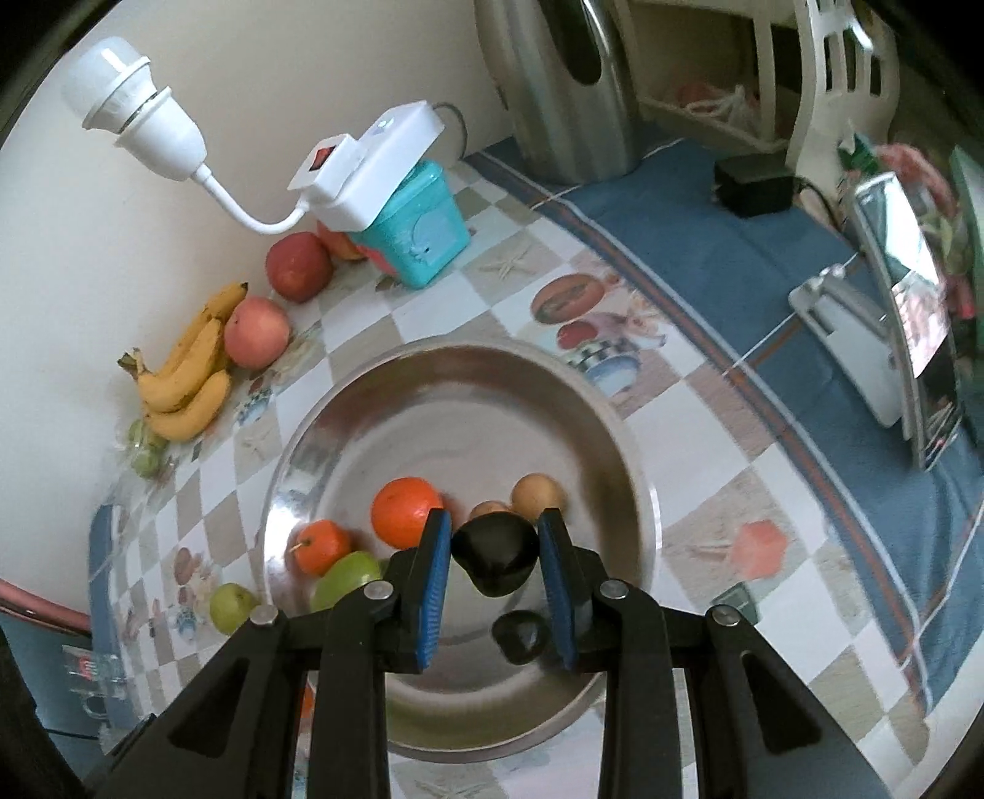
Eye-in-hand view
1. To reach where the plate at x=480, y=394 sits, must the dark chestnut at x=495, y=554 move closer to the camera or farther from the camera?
Farther
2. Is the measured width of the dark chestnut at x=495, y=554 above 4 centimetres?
No
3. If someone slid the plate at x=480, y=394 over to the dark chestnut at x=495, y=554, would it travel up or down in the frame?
Down
